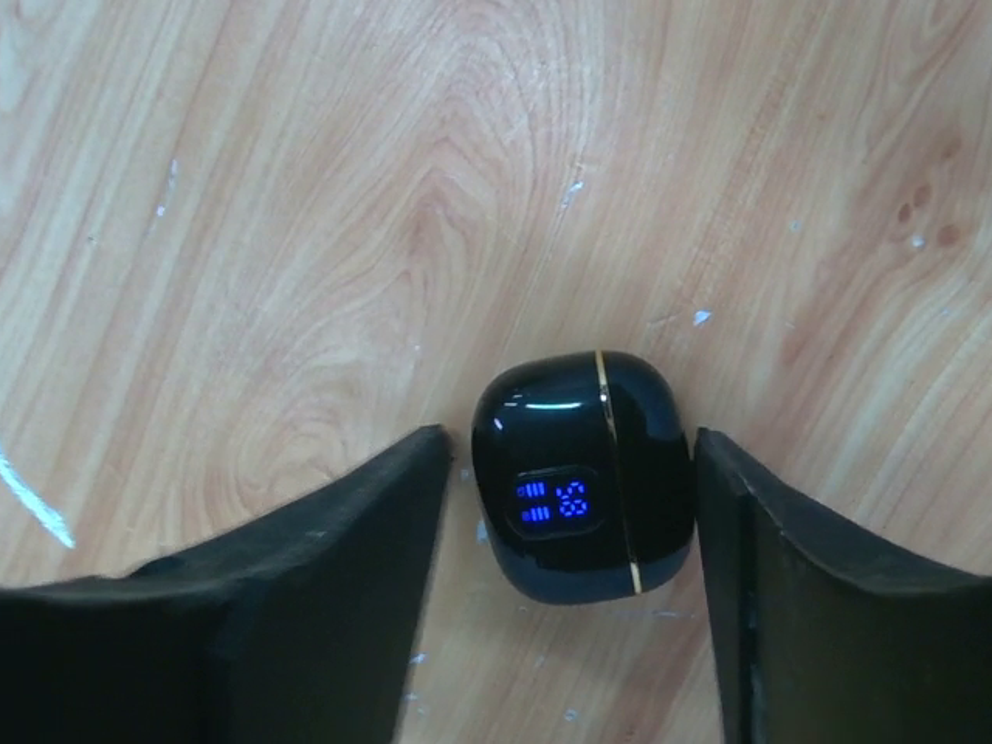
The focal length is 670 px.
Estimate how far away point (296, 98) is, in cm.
14.2
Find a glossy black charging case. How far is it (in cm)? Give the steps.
Position in the image: (580, 442)
Opposite edges: (562, 357), (608, 598)
Apparent size = √((608 - 562)² + (598 - 357)²) = 245 px
Actual size ≈ 5.1 cm
Distance from the camera = focal length · actual size / apparent size = 670 · 5.1 / 245 = 13.9 cm
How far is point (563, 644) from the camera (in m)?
0.163
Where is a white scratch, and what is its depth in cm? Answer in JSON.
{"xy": [33, 502], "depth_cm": 15.4}
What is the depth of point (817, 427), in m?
0.156
